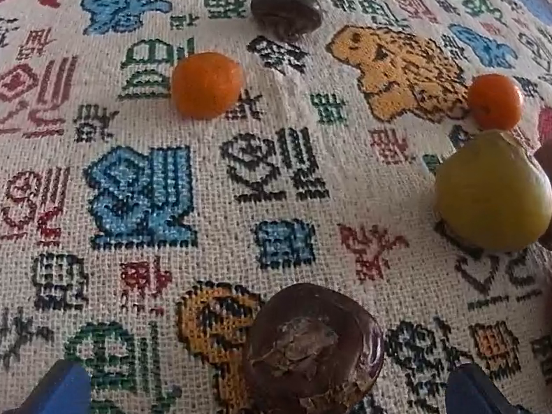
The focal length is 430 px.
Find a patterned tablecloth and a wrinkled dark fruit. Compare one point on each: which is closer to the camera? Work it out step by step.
Patterned tablecloth: pixel (143, 214), depth ≈ 16.1 cm
Wrinkled dark fruit: pixel (314, 352), depth ≈ 11.7 cm
Compare the depths: 11.7 < 16.1
Answer: wrinkled dark fruit
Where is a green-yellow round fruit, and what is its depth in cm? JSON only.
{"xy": [492, 193], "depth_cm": 14.3}
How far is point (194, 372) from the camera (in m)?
0.133
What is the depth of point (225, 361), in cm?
13.6
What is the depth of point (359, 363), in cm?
11.4
